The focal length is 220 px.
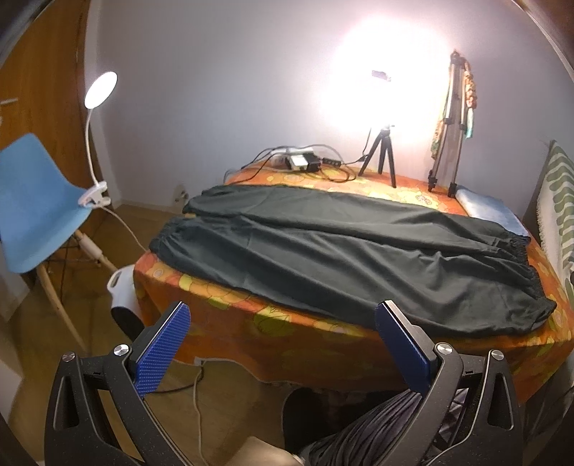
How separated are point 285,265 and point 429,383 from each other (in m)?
0.279

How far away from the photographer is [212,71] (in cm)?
64.9

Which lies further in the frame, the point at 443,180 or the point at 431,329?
the point at 443,180

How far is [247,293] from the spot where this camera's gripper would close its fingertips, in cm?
19.5

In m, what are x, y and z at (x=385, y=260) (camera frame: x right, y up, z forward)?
(0.171, -0.038, 0.342)

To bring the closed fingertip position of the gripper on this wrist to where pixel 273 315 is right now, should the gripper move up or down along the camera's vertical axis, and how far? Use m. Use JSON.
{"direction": "down", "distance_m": 0.069}

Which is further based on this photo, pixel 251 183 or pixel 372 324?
pixel 251 183

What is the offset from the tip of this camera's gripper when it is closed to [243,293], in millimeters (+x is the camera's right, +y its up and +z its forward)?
(-59, -46, 183)

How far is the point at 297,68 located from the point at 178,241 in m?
0.648

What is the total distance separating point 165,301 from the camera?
0.369 metres

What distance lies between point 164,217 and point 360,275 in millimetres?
1180

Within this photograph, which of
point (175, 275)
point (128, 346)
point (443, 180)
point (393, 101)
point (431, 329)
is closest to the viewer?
point (128, 346)

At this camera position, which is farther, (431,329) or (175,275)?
(175,275)

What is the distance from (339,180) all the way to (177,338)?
2.042 ft

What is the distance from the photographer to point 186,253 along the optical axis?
1.248ft

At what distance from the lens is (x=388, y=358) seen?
0.867 ft

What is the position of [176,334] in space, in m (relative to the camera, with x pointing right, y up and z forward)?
(-0.053, -0.047, 0.092)

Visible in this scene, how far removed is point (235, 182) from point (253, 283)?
0.409 metres

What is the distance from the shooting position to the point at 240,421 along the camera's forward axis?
418 mm

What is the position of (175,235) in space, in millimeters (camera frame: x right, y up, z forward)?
(-228, 5, 423)

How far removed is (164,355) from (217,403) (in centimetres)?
56.4

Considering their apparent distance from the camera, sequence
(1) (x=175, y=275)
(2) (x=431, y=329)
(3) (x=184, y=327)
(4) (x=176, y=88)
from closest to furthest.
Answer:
1. (3) (x=184, y=327)
2. (2) (x=431, y=329)
3. (1) (x=175, y=275)
4. (4) (x=176, y=88)

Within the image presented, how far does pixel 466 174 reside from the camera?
0.582 m

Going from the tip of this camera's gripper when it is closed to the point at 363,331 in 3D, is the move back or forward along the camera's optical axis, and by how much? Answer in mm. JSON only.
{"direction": "forward", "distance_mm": 118}

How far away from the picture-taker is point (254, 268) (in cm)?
34.2

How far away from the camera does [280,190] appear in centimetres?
57.1

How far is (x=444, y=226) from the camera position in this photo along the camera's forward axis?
40.8cm
